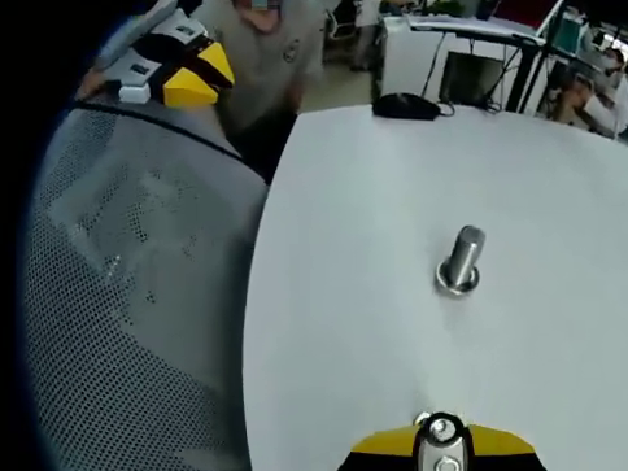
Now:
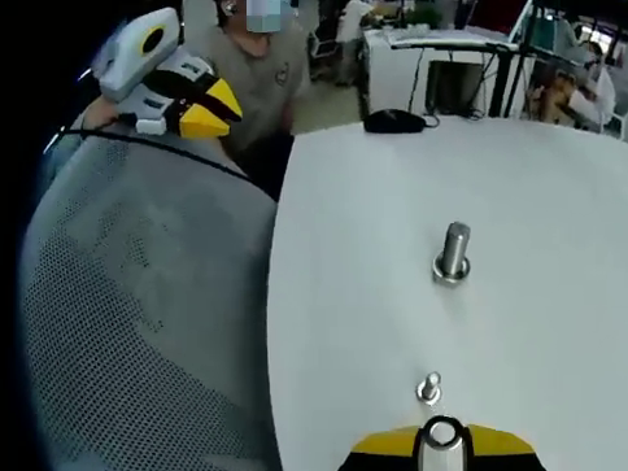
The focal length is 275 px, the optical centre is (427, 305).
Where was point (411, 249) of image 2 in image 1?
[414, 250]
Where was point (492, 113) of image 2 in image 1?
[509, 108]
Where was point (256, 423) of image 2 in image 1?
[232, 432]
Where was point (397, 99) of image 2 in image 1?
[411, 84]
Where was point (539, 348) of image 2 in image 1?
[545, 373]
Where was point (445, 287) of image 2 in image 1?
[449, 298]
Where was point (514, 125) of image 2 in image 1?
[531, 123]
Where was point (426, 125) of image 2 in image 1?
[440, 113]
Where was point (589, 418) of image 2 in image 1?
[590, 451]
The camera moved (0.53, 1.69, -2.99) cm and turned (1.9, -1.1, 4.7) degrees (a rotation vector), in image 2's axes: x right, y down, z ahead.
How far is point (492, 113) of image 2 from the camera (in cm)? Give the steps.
Same point in image 1: (509, 108)
Lens distortion: too large to triangulate
Depth ≈ 70.4 cm
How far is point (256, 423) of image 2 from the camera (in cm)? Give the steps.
Same point in image 1: (232, 432)
Lens distortion: too large to triangulate
Depth ≈ 19.7 cm
